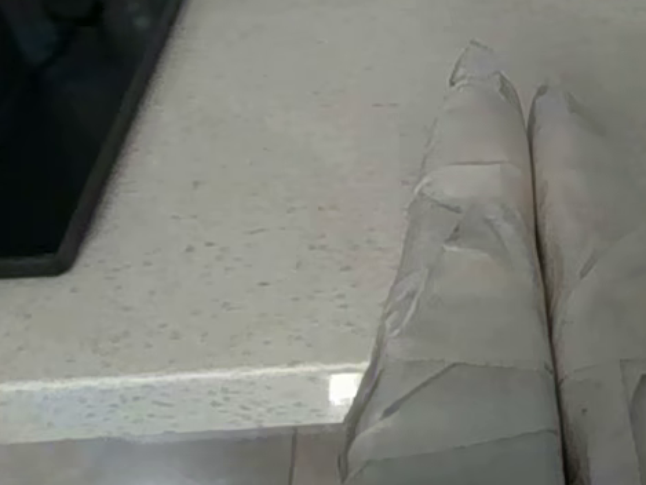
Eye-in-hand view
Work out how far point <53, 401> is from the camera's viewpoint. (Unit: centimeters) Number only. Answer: 38.2
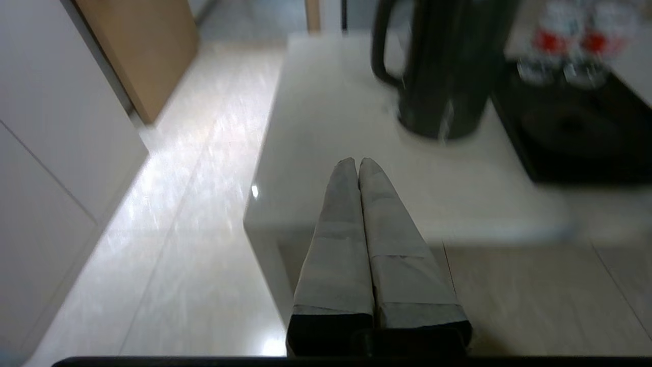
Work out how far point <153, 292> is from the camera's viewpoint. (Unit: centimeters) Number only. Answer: 130.0
